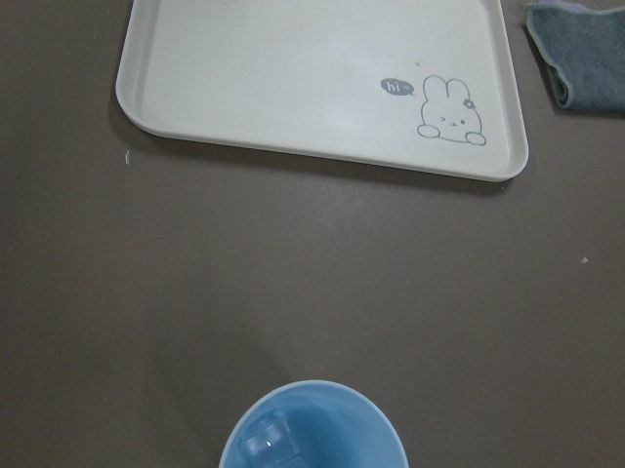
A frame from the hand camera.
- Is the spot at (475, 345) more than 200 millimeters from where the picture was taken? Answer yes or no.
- Yes
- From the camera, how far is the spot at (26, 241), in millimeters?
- Roughly 261 millimeters
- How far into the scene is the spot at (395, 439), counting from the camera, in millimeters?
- Roughly 184 millimeters
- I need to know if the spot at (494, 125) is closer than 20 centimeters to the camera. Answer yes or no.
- No
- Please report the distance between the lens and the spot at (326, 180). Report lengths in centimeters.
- Roughly 32.1 centimeters
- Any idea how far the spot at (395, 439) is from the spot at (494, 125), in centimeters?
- Roughly 28.5 centimeters
